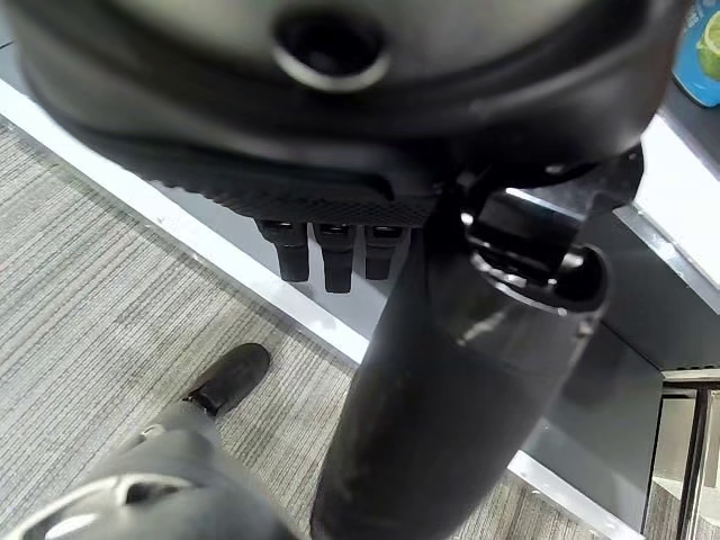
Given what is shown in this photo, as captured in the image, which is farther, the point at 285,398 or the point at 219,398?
the point at 285,398

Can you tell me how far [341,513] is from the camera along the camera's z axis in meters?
0.096

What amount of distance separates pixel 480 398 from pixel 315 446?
0.568m

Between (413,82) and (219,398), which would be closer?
(413,82)

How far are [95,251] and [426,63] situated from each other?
63.8 centimetres

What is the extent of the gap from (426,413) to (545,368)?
0.024m

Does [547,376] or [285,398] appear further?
[285,398]

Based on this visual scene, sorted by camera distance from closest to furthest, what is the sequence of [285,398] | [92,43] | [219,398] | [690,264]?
[92,43] → [690,264] → [219,398] → [285,398]

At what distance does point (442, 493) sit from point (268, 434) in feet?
1.758

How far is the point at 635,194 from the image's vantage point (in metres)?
0.062

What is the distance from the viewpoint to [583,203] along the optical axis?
2.15 inches

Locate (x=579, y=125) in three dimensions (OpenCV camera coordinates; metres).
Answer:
(0.029, -0.022, 0.048)

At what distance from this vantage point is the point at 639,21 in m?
0.040

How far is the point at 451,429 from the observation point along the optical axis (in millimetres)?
68

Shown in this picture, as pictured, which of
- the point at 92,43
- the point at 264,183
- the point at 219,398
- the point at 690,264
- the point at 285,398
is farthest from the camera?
the point at 285,398

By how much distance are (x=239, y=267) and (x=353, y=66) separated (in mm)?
433

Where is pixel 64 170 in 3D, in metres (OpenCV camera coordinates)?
(-0.478, -0.173, 0.523)

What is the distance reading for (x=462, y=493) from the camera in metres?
0.076

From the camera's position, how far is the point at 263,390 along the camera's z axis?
0.552 meters

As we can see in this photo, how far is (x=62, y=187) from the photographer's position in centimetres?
51.7

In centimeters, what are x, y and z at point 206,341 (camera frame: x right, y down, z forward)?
(-26.7, 9.1, 53.9)

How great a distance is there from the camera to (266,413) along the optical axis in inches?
21.51

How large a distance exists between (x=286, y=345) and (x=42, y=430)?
0.331m
